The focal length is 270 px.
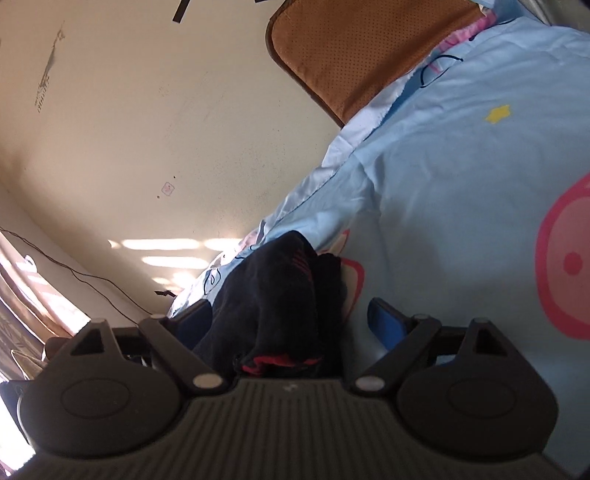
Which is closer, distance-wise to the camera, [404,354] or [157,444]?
[157,444]

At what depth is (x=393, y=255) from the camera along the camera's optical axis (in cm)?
19.6

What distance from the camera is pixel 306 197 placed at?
0.458m

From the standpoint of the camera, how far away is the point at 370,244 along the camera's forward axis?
22.9 cm

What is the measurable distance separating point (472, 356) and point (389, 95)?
1.233 ft

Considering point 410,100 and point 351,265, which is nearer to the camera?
point 351,265

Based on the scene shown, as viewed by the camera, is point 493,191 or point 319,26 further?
point 319,26

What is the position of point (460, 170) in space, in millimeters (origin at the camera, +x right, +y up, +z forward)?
(141, 60, 185)

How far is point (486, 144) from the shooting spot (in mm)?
172

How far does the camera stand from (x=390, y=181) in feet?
0.875

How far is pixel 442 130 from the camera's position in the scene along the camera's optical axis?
0.763 ft

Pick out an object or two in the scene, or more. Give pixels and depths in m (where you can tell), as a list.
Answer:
- garment [280, 295]
- bedsheet [461, 192]: 0.173 m

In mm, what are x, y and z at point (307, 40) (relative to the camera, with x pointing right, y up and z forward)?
(24, 276, 295)

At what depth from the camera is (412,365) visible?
6.1 centimetres

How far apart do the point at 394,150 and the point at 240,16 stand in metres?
0.300

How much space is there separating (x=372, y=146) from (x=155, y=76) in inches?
14.85

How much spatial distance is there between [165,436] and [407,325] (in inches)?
3.18

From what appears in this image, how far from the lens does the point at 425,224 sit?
7.35 inches
